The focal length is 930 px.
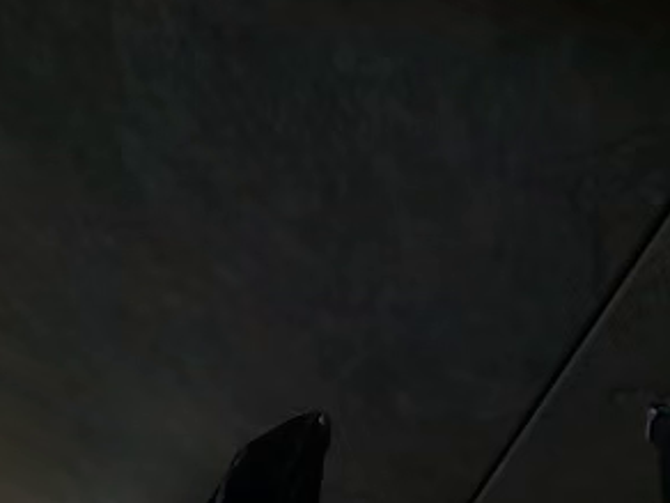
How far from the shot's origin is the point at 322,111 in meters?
0.177

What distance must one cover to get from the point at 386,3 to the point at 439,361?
11.4cm

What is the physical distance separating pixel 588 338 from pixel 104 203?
0.418 ft

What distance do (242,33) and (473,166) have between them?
0.157 ft

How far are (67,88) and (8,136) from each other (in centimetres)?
3.9

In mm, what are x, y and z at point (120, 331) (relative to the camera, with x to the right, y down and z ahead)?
(-71, 27, 316)

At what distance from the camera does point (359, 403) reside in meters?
0.283

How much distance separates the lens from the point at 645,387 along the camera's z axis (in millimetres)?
207

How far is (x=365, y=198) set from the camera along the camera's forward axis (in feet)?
0.636

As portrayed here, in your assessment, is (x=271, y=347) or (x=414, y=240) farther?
(x=271, y=347)

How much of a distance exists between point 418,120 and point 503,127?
0.016 m

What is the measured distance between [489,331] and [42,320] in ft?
0.600

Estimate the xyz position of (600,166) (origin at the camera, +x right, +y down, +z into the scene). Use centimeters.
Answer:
(4.6, -1.5, 15.8)

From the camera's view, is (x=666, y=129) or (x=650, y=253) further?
(x=650, y=253)

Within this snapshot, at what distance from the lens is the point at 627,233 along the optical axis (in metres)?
0.169

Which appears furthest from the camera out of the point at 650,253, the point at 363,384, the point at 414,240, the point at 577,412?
the point at 363,384

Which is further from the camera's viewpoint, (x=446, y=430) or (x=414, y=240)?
(x=446, y=430)

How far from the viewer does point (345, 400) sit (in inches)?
11.23

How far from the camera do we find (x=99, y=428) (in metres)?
0.413

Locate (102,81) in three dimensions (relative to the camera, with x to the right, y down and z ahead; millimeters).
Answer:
(-48, -35, 201)

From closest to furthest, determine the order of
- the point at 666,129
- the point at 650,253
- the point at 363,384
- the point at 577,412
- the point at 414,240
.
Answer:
the point at 666,129
the point at 650,253
the point at 414,240
the point at 577,412
the point at 363,384

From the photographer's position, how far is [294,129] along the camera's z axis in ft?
0.609

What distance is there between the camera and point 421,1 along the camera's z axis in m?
0.146
